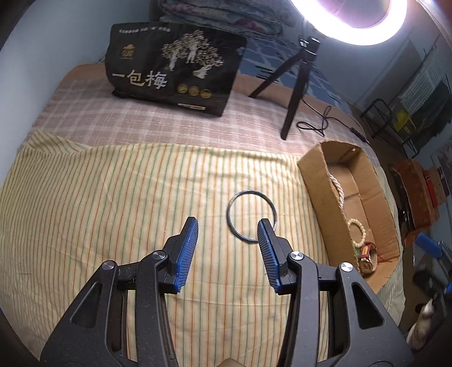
* **camera depth of the black printed bag at 175,65:** 21.9 centimeters
* **more remote of the open cardboard box at 319,180 and the black tripod at 293,93:** The black tripod
* **the surface at 213,212 distance to camera:** 21.0 centimeters
* **the surface at 362,259 depth (from camera):** 20.5 centimeters
* **the surface at 193,41 camera distance:** 19.5 centimeters
* **the surface at 210,103 range from camera:** 26.9 centimeters
